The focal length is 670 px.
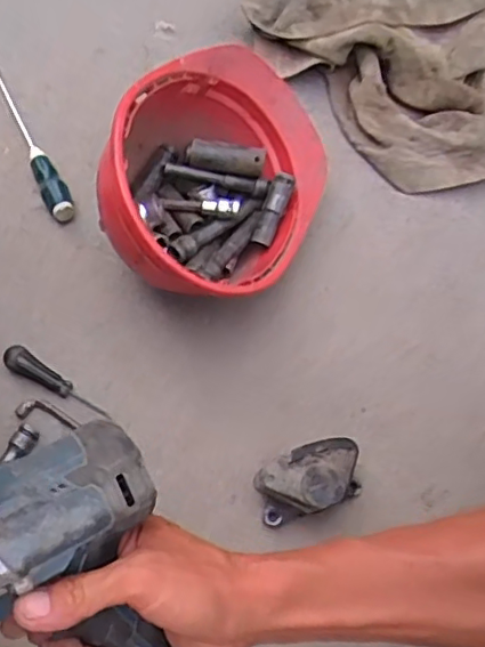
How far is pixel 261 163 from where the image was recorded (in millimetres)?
728

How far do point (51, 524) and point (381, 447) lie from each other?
41.8 centimetres

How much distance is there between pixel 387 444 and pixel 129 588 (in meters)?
0.394

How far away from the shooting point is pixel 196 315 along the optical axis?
72.0cm

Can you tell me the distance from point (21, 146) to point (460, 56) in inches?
21.65

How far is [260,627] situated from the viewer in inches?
14.11

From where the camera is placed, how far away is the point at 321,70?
33.81 inches

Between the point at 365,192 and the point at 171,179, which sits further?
the point at 365,192

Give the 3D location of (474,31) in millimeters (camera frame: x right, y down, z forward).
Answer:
(278, -353, 847)

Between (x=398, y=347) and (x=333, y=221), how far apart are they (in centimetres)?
16.5

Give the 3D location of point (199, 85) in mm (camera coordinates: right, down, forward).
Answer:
(-45, -243, 693)

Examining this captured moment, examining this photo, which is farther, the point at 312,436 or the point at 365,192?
the point at 365,192

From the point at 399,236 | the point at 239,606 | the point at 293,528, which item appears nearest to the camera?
the point at 239,606

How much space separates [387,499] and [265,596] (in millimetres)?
319

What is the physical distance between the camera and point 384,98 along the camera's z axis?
0.823 metres

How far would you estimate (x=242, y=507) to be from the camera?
2.094 ft

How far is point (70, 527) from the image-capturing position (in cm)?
32.7

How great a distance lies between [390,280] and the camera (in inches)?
29.83

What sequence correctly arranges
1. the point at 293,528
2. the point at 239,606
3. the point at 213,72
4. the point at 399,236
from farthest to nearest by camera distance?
the point at 399,236 → the point at 213,72 → the point at 293,528 → the point at 239,606

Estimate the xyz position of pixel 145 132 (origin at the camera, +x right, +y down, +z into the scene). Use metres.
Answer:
(-0.103, -0.201, 0.712)

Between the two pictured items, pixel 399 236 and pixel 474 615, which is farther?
pixel 399 236

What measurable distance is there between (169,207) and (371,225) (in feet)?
0.774

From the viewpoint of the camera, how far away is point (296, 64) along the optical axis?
2.809ft
